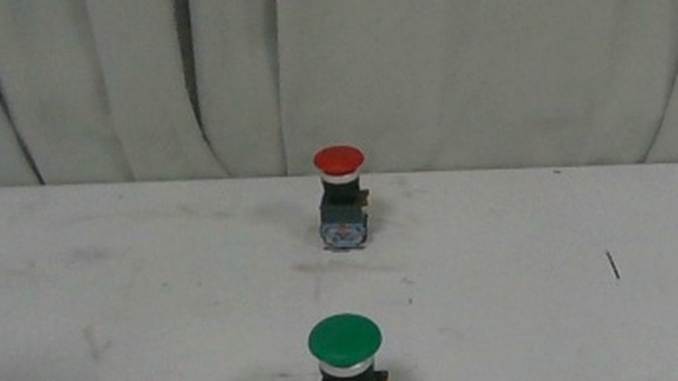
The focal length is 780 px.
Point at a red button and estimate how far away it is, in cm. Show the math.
Pixel: (340, 158)
Endpoints: (313, 161), (362, 161)
Size in the image = 362 - 313 = 49 px
Real size: about 3.7 cm
Depth = focal length * real size / size in the image = 780 * 3.7 / 49 = 58.9 cm
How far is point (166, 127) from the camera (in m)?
0.679
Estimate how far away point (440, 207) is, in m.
0.669
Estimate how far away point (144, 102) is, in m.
0.661
